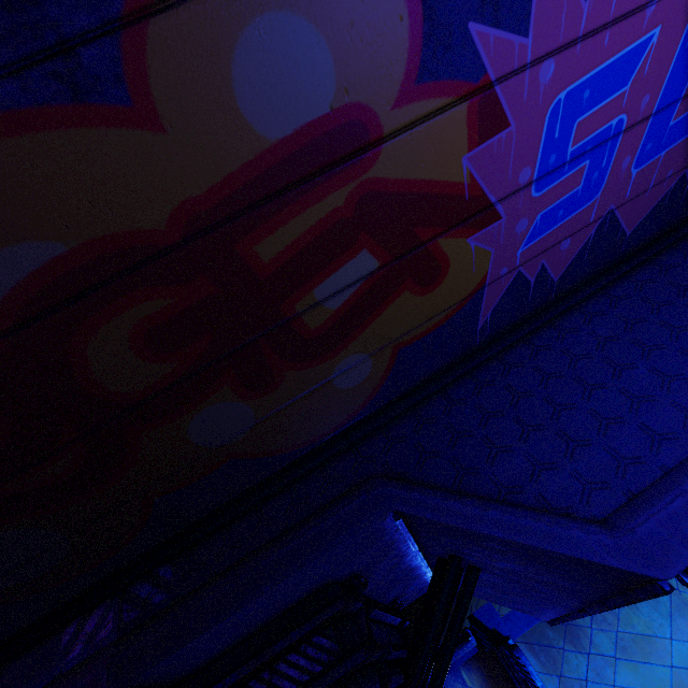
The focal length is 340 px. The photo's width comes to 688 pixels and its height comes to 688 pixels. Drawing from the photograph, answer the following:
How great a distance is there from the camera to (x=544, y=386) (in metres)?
3.75

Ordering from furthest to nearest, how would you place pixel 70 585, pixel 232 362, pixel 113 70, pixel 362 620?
1. pixel 362 620
2. pixel 70 585
3. pixel 232 362
4. pixel 113 70

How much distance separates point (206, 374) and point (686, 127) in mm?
5094

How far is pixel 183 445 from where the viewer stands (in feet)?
9.68

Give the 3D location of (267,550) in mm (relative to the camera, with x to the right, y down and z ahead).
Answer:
(-755, 2031, 3377)

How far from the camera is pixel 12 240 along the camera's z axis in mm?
1643

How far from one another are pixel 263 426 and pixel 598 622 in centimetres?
1101

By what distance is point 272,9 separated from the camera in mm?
1564

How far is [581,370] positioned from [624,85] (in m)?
2.58

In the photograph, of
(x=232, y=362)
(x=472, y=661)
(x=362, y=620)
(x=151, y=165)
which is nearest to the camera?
(x=151, y=165)

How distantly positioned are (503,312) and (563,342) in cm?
82

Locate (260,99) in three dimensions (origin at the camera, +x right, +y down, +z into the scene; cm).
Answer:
(-42, -124, 175)

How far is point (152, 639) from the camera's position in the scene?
3.12 meters

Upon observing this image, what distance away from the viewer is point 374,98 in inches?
77.9

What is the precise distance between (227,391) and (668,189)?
17.3ft

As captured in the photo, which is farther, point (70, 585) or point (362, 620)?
point (362, 620)

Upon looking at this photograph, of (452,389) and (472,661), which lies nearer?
(452,389)

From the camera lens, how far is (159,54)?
149cm

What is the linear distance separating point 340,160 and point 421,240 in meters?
0.97

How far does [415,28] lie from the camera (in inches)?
73.3

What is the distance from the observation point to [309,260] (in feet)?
7.94

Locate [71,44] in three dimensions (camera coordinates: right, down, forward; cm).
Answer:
(-108, -119, 137)

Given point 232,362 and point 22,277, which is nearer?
point 22,277
